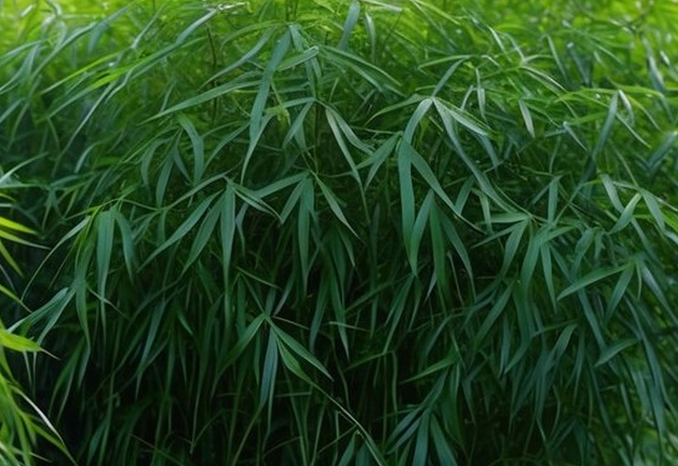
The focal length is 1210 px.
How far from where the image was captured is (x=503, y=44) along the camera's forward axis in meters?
2.41

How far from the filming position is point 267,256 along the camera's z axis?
226cm

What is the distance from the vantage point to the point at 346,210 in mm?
2280

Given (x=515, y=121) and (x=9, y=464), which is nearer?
(x=9, y=464)

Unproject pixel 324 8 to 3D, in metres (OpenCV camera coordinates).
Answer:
(-0.03, -0.43, 2.37)

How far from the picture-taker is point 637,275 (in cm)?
225

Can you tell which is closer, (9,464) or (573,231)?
(9,464)

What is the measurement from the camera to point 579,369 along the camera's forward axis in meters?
2.17

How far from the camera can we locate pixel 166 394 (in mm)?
2134

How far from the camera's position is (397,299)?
2.15 metres

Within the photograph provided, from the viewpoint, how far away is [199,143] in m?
2.09

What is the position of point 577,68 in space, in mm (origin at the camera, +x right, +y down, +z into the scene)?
(474, -330, 2556)

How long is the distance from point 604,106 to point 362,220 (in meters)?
0.53

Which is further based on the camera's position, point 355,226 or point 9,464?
point 355,226

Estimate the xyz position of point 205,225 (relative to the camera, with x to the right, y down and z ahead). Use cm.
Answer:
(-23, -1, 206)

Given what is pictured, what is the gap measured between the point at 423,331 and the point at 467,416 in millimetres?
200

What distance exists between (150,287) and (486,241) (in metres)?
0.61

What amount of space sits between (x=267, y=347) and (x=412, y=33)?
0.72 metres

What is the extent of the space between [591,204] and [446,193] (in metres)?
0.28

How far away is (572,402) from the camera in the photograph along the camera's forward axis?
2261 millimetres

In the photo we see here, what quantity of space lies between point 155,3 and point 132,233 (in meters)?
0.54
